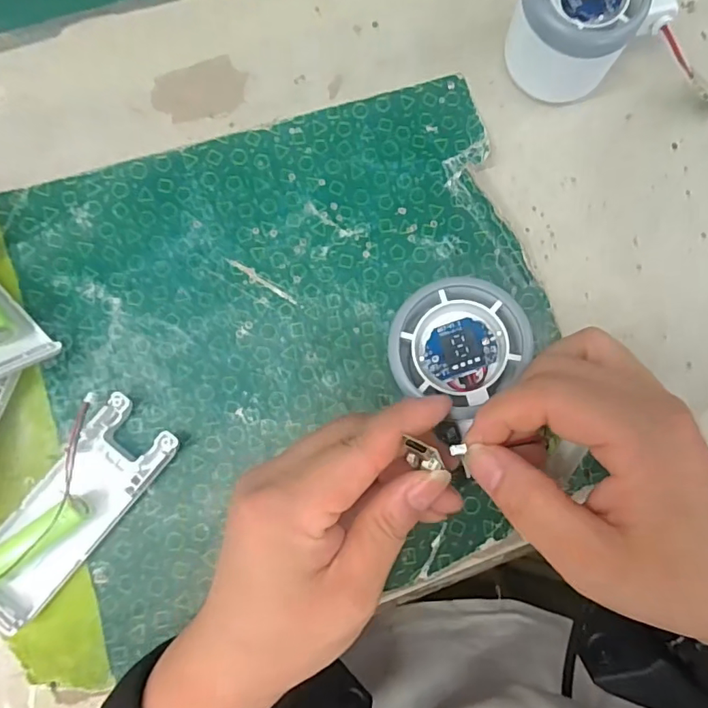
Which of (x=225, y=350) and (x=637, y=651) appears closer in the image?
(x=637, y=651)

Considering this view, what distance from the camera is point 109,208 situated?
27.3 centimetres

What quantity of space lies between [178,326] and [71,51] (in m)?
0.159

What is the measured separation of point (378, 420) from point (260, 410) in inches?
3.81

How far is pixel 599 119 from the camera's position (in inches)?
10.42

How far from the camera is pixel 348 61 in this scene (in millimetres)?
277

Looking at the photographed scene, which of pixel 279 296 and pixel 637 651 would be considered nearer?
pixel 637 651

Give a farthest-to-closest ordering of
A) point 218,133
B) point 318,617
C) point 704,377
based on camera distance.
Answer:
point 218,133
point 704,377
point 318,617

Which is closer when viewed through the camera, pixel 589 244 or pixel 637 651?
pixel 637 651

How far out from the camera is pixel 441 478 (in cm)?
17.3

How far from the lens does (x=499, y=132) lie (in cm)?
26.8

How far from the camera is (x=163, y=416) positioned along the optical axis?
25.9 centimetres

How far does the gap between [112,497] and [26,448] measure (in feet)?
0.158

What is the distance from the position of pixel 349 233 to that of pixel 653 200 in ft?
0.542

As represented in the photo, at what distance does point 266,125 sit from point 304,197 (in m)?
0.045

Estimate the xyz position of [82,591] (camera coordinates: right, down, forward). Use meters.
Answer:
(-0.123, 0.109, 0.248)

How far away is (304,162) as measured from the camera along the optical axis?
27.1 cm

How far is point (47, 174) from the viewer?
27.8 centimetres

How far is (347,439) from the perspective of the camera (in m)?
0.172

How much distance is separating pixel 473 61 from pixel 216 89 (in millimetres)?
140

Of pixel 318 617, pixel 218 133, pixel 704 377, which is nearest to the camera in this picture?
pixel 318 617

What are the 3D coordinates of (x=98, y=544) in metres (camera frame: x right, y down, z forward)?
(-0.117, 0.089, 0.250)

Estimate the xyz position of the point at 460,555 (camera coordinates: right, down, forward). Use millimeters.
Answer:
(52, 96, 235)
